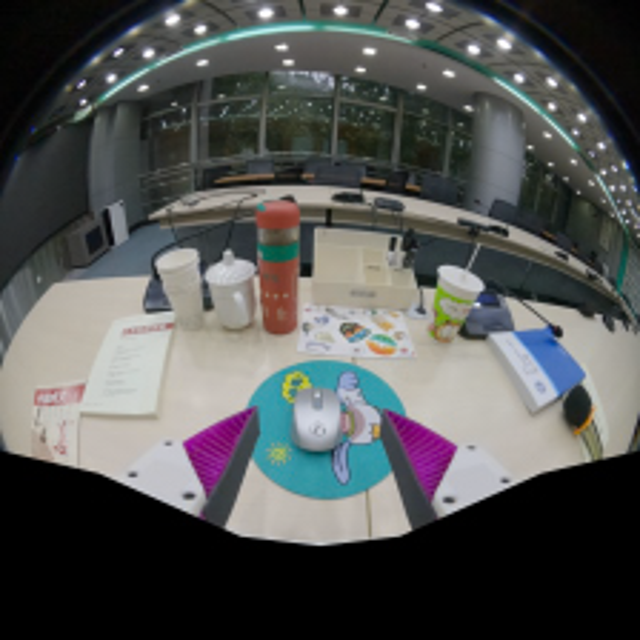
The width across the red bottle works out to 62 mm.
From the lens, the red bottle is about 332 mm away.
